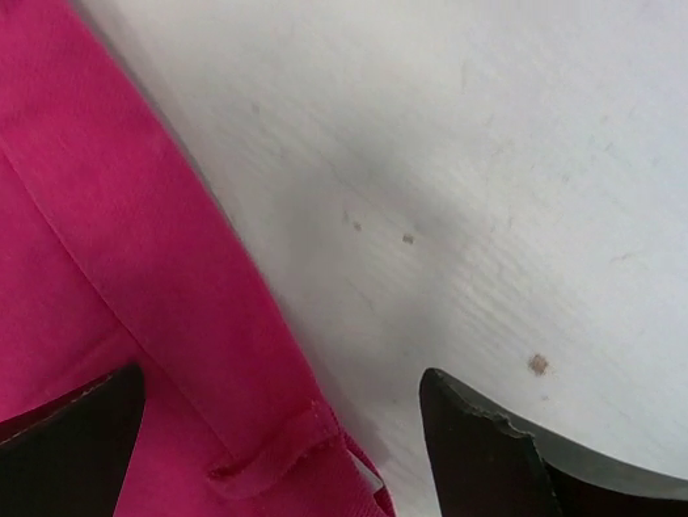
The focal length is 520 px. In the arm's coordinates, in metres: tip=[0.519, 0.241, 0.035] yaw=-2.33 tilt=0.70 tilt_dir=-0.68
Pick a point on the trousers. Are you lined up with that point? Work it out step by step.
Trousers: pixel (80, 263)
Going straight down, the gripper lands at: (280, 379)
Error right in the image ≈ -0.053 m
Error up in the image ≈ 0.034 m
Image right, in the arm's axes = (cos(yaw), sin(yaw)) = (cos(-2.33), sin(-2.33)) = (-0.688, -0.725)
Image up, in the arm's axes = (-sin(yaw), cos(yaw)) = (0.725, -0.688)
Move = error right × image right + error up × image up = -0.053 × (-0.688, -0.725) + 0.034 × (0.725, -0.688) = (0.061, 0.015) m
New position = tip + move = (0.519, 0.241) + (0.061, 0.015) = (0.580, 0.256) m
Distance to move = √(0.061² + 0.015²) = 0.063 m
Lined up (within 0.02 m)? 0.063 ≥ 0.02, so no
